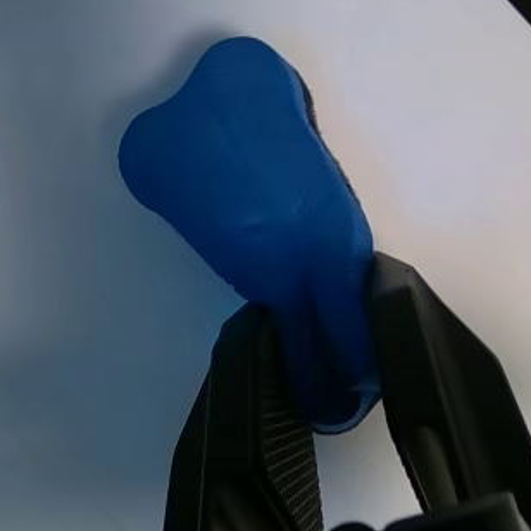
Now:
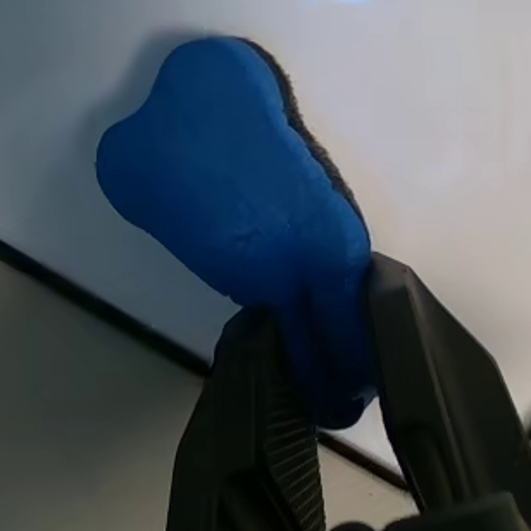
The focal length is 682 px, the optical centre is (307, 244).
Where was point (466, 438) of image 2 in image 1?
on the gripper
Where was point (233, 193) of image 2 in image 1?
moved
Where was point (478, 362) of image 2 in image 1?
on the gripper
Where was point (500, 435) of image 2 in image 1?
on the gripper
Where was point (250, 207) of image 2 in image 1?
moved
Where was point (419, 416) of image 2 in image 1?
on the gripper
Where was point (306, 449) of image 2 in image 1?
on the gripper
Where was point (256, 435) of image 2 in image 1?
on the gripper
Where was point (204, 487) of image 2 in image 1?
on the gripper
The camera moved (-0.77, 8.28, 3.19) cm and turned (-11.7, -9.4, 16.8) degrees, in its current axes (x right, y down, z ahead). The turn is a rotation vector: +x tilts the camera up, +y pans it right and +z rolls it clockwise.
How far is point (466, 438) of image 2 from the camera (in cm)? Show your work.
Same point in image 1: it moves with the camera, so can't triangulate
Estimated depth ≈ 8.4 cm
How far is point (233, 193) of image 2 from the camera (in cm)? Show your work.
Same point in image 1: it moved, so can't triangulate
Estimated depth ≈ 12.1 cm
